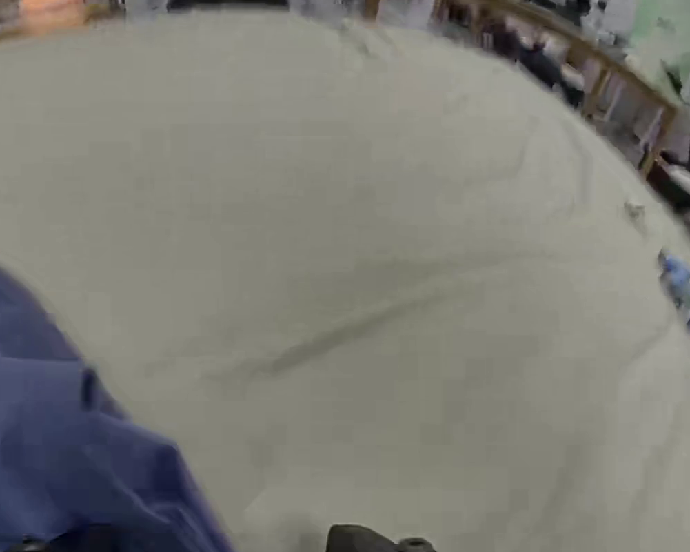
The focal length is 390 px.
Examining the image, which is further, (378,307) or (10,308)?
(378,307)

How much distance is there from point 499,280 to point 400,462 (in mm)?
125

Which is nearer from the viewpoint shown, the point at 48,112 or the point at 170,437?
the point at 170,437

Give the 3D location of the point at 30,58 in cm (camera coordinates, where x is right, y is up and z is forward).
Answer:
(-33.9, 29.4, 32.6)

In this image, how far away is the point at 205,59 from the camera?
34.0 centimetres

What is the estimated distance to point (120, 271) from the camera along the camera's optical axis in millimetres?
153

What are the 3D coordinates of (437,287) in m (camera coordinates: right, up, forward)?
(0.047, -0.005, 0.198)

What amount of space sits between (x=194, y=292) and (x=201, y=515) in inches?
3.76

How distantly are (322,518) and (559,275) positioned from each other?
21.5 centimetres

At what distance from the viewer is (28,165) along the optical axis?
0.189 metres

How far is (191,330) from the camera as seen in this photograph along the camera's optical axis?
0.144 metres

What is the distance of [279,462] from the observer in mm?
121

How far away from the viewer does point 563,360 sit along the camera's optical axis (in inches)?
7.71

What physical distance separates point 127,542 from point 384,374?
11.3cm

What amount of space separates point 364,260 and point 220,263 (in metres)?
0.070

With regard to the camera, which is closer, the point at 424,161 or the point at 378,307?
the point at 378,307

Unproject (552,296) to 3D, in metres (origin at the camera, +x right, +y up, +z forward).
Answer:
(0.129, -0.006, 0.226)

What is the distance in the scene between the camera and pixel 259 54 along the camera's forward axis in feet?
1.210

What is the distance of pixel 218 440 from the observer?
0.392 feet

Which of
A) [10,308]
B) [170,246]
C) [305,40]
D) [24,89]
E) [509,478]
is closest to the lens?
[10,308]

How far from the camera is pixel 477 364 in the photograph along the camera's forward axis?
0.570 feet

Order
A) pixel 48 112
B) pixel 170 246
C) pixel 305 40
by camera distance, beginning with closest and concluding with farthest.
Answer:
pixel 170 246 < pixel 48 112 < pixel 305 40

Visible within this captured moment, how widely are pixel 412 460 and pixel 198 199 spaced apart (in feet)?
0.527
